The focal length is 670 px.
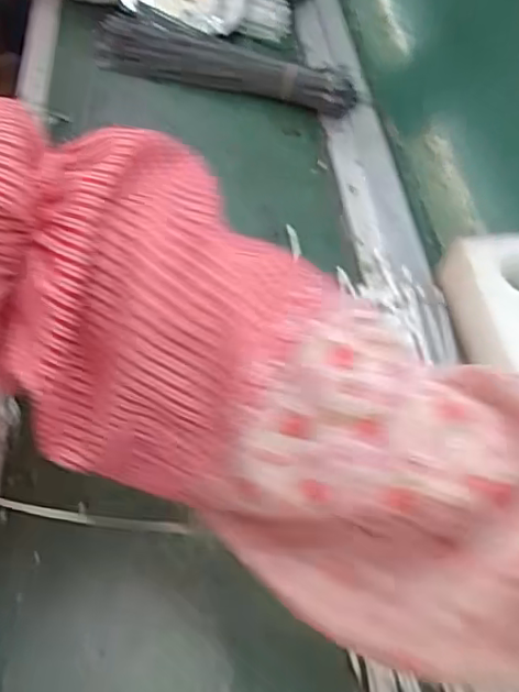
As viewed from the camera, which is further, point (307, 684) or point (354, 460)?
point (307, 684)

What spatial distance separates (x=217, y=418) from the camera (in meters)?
0.212

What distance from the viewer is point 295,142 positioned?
1.668 feet

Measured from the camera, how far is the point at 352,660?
0.305 meters

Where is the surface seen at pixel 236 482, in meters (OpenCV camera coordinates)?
(-0.007, 0.042, 0.214)

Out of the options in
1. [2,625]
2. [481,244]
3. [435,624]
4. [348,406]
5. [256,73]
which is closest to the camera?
[435,624]

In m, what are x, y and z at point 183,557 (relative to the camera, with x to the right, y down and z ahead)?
(-0.036, 0.096, 0.319)

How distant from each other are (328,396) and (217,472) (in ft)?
0.151

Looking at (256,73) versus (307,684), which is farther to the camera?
(256,73)

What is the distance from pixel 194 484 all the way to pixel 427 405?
8.4 cm

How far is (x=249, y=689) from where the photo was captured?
0.301 m

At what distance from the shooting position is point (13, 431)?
1.138 feet

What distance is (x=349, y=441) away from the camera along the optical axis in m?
0.202

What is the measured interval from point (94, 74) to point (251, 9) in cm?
15.3

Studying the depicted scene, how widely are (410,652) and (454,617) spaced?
0.057 feet

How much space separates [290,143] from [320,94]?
45 millimetres

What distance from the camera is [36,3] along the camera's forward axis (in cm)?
59.9

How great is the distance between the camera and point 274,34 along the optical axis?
1.927ft

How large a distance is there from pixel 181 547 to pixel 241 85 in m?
0.364

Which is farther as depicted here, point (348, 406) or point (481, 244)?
point (481, 244)

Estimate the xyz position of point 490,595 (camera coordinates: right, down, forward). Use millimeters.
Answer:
(55, 60, 175)

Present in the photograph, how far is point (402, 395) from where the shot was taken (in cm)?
20.0

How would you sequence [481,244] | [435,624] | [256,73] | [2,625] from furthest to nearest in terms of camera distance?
[256,73] > [481,244] > [2,625] > [435,624]
